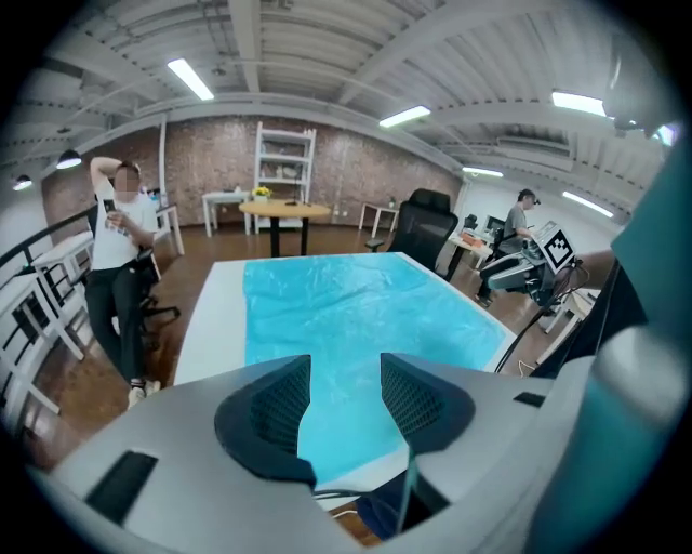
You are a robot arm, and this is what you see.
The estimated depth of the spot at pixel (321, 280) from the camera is 470 millimeters.
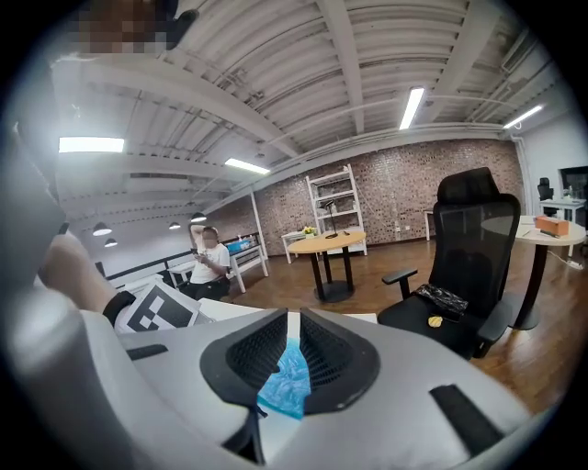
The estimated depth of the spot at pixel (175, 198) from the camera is 3456 millimeters.
